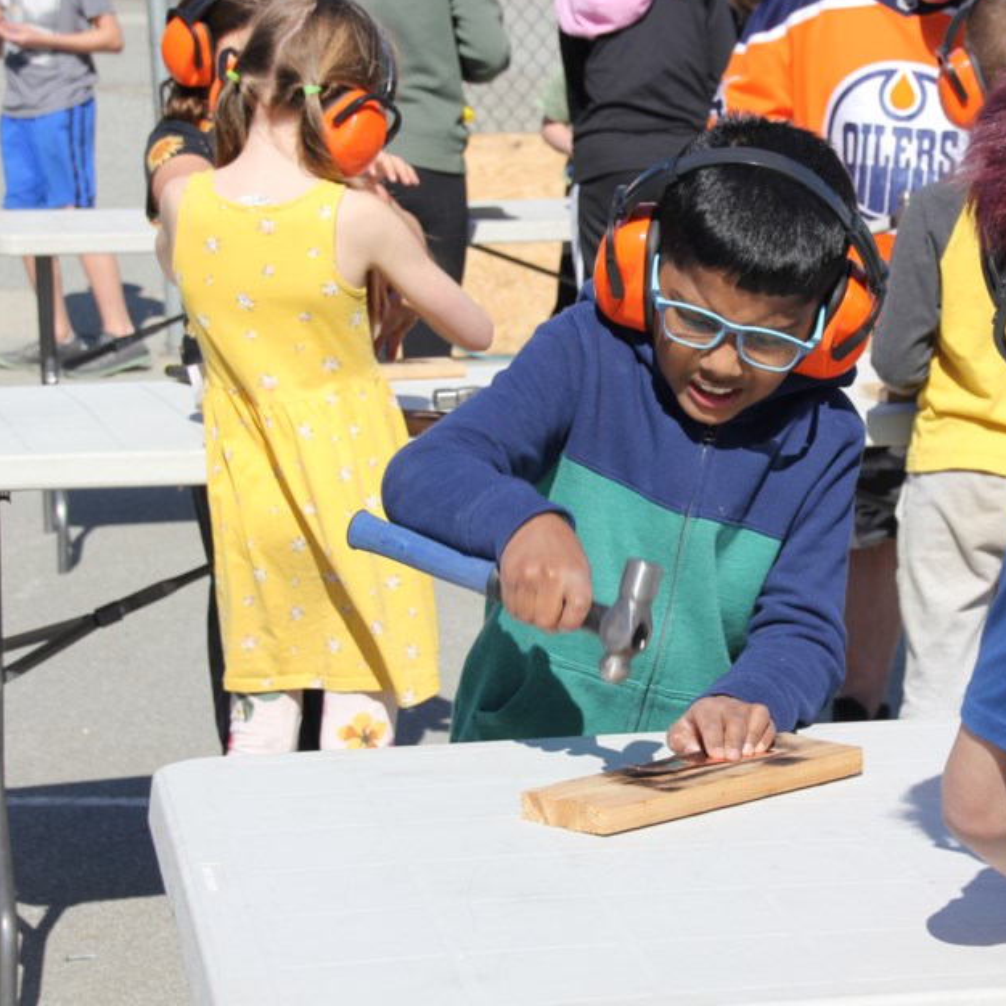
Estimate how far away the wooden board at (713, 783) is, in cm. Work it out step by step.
Edges: (532, 820), (860, 747)
Physical size ≈ 36.9 cm
Apparent size = √((860 - 532)² + (820 - 747)²) = 336 px
Focal length ≈ 1750 px
Distance from the camera = focal length × physical size / apparent size = 1750 × 36.9 / 336 = 192.2 cm
